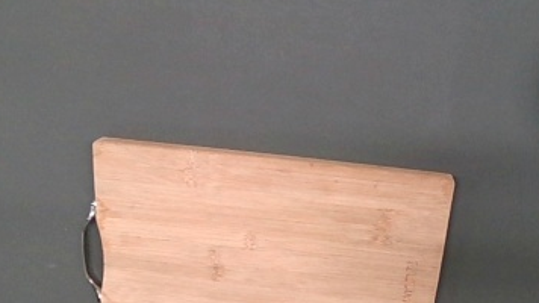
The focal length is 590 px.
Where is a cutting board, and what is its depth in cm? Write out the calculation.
Position in the image: (265, 271)
Opposite edges: (102, 249), (436, 286)
Apparent span = √((436 − 102)² + (286 − 249)²) = 336 px
Physical span ≈ 32.8 cm
Depth = focal length × physical span / apparent span = 590 × 32.8 / 336 = 57.6 cm
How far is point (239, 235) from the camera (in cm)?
55.9
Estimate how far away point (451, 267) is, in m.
0.566
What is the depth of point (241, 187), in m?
0.543
